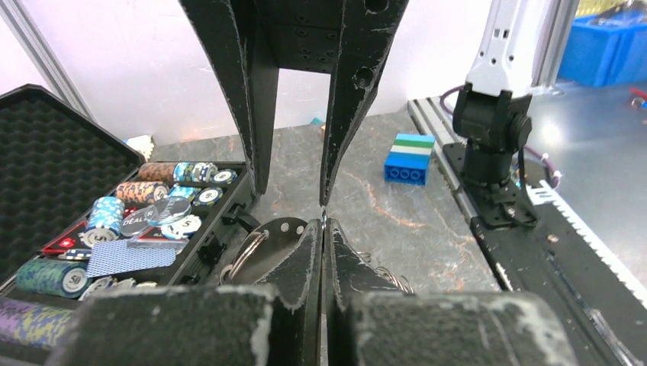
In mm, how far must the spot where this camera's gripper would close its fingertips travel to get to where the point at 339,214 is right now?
336

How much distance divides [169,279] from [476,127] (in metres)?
0.402

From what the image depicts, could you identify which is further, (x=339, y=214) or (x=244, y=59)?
(x=339, y=214)

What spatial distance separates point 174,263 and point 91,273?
0.082 m

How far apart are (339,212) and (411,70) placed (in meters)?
0.393

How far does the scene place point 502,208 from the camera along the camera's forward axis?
0.435 metres

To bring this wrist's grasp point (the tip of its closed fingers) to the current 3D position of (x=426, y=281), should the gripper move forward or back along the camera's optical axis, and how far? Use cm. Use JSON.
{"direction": "forward", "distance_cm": 22.8}

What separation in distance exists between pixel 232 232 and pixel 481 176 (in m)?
0.354

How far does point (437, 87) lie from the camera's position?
732 millimetres

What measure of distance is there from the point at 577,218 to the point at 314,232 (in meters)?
0.435

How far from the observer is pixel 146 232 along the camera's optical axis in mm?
408

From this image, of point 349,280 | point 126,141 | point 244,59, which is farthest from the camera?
point 126,141

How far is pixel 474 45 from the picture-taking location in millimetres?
679

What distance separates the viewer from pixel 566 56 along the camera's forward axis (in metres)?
0.706

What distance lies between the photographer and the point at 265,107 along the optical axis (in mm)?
171

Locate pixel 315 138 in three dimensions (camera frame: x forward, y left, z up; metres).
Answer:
(0.669, 0.027, 0.093)

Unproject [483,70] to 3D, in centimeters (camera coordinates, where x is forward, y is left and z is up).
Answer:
(38.9, -18.4, 13.5)

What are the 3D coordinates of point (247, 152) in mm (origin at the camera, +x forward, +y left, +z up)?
(167, 41, 16)

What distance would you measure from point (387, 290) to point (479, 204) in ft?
1.380

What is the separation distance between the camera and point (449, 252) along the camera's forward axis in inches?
15.90

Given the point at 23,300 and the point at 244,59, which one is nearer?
the point at 244,59

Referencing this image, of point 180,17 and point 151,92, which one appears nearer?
point 180,17

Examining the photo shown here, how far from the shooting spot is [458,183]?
1.625 ft

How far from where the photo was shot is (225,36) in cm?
13.0

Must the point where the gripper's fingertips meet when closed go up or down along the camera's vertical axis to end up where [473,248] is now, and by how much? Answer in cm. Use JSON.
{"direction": "down", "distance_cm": 6.0}

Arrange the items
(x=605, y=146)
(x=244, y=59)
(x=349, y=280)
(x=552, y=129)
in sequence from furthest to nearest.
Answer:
(x=552, y=129) > (x=605, y=146) > (x=244, y=59) > (x=349, y=280)

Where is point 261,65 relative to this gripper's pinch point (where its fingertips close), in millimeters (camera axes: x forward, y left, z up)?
(9, 30, 75)
